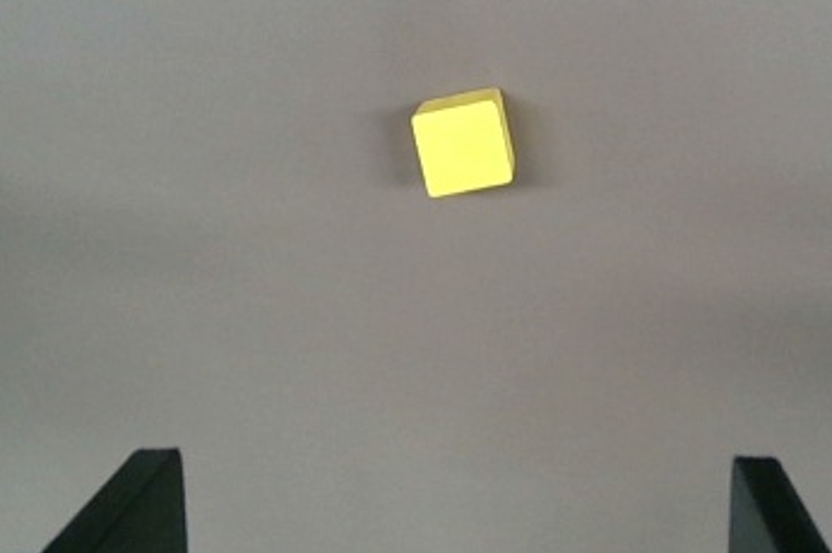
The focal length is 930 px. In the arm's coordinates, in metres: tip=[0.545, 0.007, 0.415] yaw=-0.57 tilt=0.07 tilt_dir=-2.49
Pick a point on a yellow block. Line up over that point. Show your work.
Yellow block: at (460, 131)
Spot straight below the gripper: (519, 114)
Error right in the picture ≈ -0.031 m
Error up in the picture ≈ -0.001 m
Picture right, in the arm's axes = (cos(yaw), sin(yaw)) = (cos(-0.57), sin(-0.57)) = (0.842, -0.540)
Picture up, in the arm's axes = (-sin(yaw), cos(yaw)) = (0.540, 0.842)
Move = error right × picture right + error up × picture up = -0.031 × (0.842, -0.540) + (-0.001) × (0.540, 0.842) = (-0.027, 0.016) m
Target = tip + move = (0.545, 0.007) + (-0.027, 0.016) = (0.518, 0.023) m
Length of the move = √((-0.027)² + 0.016²) = 0.031 m
Lined up to begin with (within 0.02 m)? 0.031 ≥ 0.02, so no
